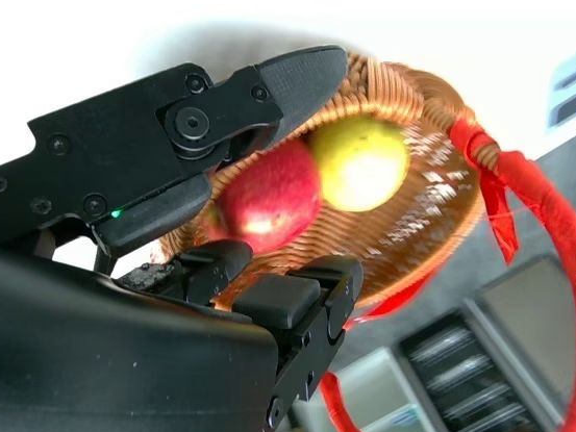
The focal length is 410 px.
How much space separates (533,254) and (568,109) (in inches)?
89.69

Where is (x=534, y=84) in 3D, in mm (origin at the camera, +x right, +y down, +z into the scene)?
(191, -102, 322)

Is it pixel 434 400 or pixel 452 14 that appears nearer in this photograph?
pixel 452 14

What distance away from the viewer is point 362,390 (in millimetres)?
2664

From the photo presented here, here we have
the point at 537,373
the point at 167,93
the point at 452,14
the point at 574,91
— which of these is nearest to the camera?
the point at 167,93

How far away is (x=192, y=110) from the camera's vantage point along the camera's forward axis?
8.3 centimetres

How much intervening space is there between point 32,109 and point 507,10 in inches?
11.26

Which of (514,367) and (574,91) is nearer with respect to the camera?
(574,91)

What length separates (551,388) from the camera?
7.138ft

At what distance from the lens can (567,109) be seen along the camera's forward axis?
1.180ft

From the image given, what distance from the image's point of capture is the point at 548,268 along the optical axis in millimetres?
2357

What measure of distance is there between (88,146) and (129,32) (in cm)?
14.9

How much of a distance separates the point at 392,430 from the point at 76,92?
9.209 ft

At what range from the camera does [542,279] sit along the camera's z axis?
92.77 inches

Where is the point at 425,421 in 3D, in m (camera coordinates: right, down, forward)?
(0.809, 1.209, 2.398)

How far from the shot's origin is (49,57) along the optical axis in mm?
191

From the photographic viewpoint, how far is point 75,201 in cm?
7.3

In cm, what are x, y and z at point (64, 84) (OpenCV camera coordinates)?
(-11.2, -6.6, 20.3)

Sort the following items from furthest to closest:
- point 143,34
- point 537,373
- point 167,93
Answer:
point 537,373 > point 143,34 > point 167,93

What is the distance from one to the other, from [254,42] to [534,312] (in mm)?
2606

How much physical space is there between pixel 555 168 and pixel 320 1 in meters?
1.890

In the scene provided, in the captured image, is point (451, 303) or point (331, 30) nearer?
point (331, 30)

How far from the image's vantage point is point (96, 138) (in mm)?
75
